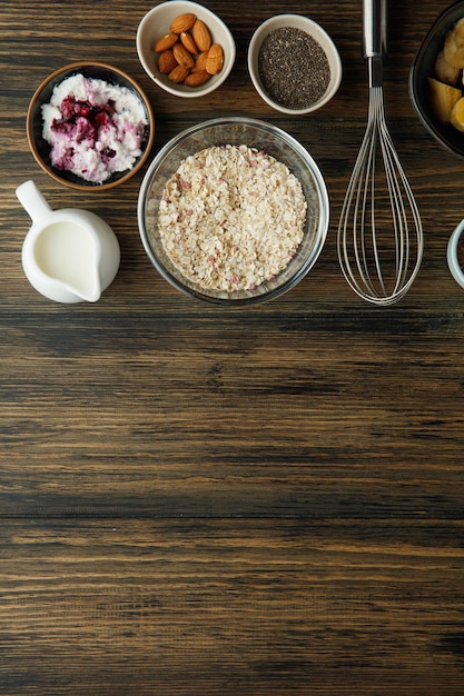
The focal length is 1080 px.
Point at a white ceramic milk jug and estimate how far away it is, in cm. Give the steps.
Position in the image: (67, 250)
Endpoints: (19, 187), (99, 296)
Apparent size = √((99 - 19)² + (296 - 187)²) = 135 px
True size ≈ 10.4 cm
Depth = focal length × true size / apparent size = 1080 × 10.4 / 135 = 83.2 cm
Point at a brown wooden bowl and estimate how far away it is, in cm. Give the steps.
Position in the image: (46, 148)
Endpoints: (68, 185), (99, 62)
Apparent size = √((99 - 68)² + (185 - 62)²) = 127 px
True size ≈ 9.9 cm
Depth = focal length × true size / apparent size = 1080 × 9.9 / 127 = 84.2 cm
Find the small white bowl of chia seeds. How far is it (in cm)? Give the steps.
Position in the image: (294, 63)
Endpoints: (270, 18), (315, 110)
Apparent size = √((315 - 270)² + (110 - 18)²) = 102 px
True size ≈ 8.1 cm
Depth = focal length × true size / apparent size = 1080 × 8.1 / 102 = 85.8 cm
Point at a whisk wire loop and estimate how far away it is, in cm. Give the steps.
Position in the image: (359, 217)
Endpoints: (375, 86), (382, 304)
Apparent size = √((382 - 375)² + (304 - 86)²) = 218 px
True size ≈ 17.7 cm
Depth = focal length × true size / apparent size = 1080 × 17.7 / 218 = 87.7 cm
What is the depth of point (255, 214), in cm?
85.3
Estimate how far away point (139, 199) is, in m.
0.848
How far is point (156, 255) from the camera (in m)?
0.850
